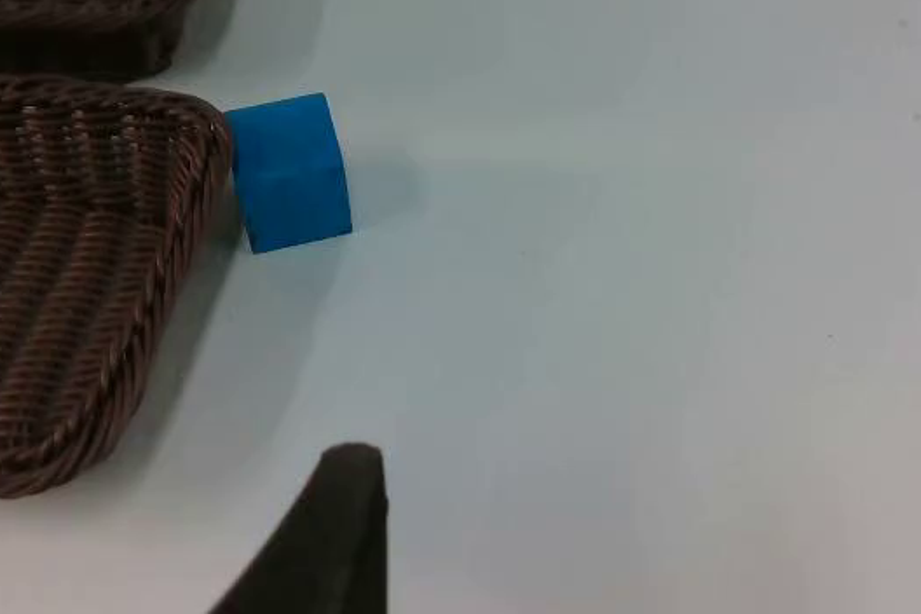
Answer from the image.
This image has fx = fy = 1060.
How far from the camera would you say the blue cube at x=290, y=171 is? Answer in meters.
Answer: Around 0.470 meters.
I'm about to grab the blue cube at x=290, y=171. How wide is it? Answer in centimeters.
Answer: Around 4.8 centimeters.
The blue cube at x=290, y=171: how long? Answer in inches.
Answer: Around 2.7 inches.
